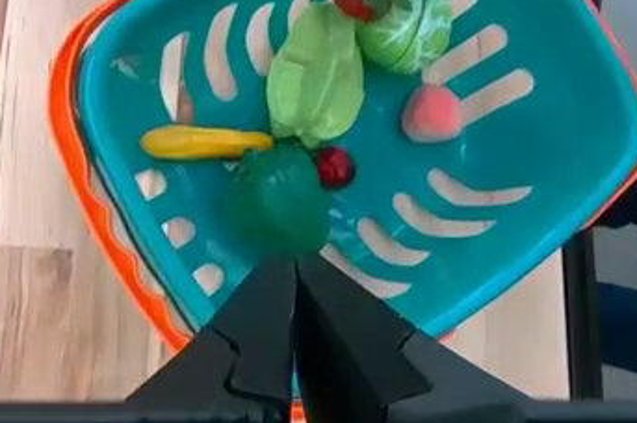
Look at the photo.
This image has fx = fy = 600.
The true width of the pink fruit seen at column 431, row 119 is 2.9 cm.
